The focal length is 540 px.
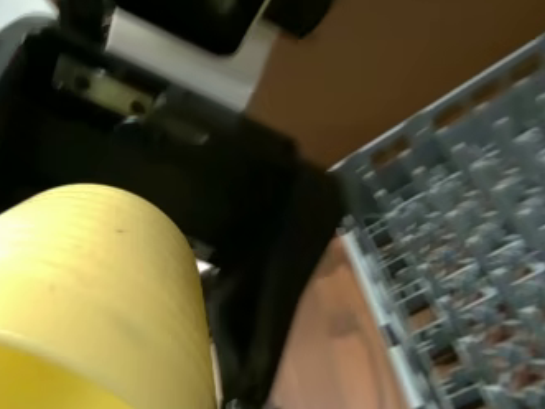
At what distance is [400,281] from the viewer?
654 mm

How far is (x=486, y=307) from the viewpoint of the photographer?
559 mm

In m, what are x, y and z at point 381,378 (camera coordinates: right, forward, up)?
(0.116, 0.587, -0.189)

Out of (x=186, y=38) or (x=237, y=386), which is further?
(x=186, y=38)

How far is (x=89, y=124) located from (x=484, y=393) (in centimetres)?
45.5

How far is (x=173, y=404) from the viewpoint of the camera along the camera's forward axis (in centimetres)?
6.7

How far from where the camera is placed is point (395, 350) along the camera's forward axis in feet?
1.551

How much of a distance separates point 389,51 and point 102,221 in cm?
81.4

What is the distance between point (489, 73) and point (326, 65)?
0.243 m

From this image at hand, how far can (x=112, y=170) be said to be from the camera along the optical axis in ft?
0.578

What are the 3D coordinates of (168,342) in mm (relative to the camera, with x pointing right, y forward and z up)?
(-16, 79, -21)

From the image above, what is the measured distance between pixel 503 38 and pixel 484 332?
51.4 cm

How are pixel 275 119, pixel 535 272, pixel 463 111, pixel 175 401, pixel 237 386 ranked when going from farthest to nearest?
pixel 275 119 > pixel 463 111 > pixel 535 272 > pixel 237 386 > pixel 175 401

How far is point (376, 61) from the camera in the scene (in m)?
0.865

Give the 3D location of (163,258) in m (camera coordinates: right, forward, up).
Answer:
(-0.023, 0.110, -0.011)

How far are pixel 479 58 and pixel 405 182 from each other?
26.9 cm

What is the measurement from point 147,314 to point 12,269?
0.068ft

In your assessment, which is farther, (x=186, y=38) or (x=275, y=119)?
(x=275, y=119)

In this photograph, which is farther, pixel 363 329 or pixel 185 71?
pixel 363 329

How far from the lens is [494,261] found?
596 mm

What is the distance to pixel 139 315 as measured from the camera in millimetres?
78

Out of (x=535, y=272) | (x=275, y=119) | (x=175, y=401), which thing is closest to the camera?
(x=175, y=401)

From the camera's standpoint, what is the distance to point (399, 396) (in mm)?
559
